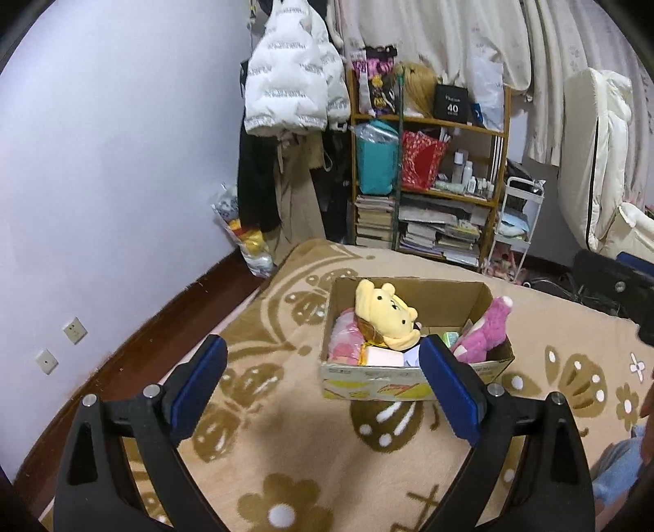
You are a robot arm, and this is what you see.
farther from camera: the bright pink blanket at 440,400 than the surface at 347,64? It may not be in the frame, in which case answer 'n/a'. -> n/a
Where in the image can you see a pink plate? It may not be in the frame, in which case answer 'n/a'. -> n/a
The bookshelf or the surface at 399,84, farther from camera? It may not be in the frame, in which case answer 'n/a'. -> My answer is the bookshelf.
How far is the beige patterned blanket at 307,450 from me, looking through this camera, in inches? Roughly is fine. It may not be in the frame, in which case answer 'n/a'. -> I'd estimate 10 in.
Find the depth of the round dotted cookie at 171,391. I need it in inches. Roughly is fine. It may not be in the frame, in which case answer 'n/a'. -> n/a
Any idea how far the pink plush toy at 487,332 is from the surface at 525,238, in inches? Roughly is fine. It may not be in the frame, in which case answer 'n/a'. -> 40 in
